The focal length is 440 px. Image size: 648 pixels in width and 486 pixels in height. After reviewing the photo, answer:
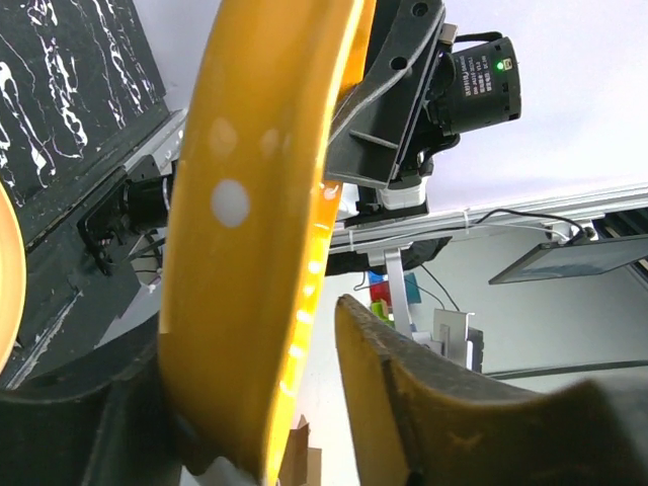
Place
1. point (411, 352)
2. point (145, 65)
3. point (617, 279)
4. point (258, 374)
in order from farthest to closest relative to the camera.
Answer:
point (617, 279)
point (145, 65)
point (411, 352)
point (258, 374)

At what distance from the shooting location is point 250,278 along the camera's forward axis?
64mm

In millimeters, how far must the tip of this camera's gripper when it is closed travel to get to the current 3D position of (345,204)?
464

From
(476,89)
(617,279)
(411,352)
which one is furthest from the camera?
(617,279)

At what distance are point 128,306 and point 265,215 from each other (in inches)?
18.91

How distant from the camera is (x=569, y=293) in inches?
144.19

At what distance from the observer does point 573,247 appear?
74.2 centimetres

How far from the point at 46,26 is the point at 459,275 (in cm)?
375.7

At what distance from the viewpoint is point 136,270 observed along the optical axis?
51.1 centimetres

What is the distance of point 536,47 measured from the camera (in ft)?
2.21

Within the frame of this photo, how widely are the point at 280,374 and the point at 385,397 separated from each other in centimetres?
3.0

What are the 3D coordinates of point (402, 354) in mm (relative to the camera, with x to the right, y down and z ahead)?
(16, 23, 91)

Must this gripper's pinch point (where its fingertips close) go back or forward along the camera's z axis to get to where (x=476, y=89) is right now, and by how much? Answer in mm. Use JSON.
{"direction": "forward", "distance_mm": 157}

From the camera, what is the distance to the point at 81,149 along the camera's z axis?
1.451 ft

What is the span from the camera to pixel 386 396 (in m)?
0.09

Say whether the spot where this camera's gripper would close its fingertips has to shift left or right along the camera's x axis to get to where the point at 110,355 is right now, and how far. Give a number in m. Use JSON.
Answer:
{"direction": "left", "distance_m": 0.024}

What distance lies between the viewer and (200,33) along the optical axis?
662 mm

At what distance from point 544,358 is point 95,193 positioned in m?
3.63

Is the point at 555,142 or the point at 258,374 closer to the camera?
the point at 258,374

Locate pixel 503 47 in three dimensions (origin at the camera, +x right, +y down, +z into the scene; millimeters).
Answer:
(117, -129, 302)

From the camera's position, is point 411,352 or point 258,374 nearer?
point 258,374

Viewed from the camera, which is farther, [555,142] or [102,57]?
[555,142]

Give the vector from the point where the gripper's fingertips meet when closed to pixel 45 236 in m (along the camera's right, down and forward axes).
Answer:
(-0.233, -0.025, 0.221)

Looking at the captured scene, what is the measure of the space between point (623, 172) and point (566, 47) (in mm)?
250

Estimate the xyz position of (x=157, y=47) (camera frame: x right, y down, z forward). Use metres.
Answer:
(-0.264, -0.310, 0.666)

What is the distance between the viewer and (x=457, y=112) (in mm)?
313

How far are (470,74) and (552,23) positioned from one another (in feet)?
1.52
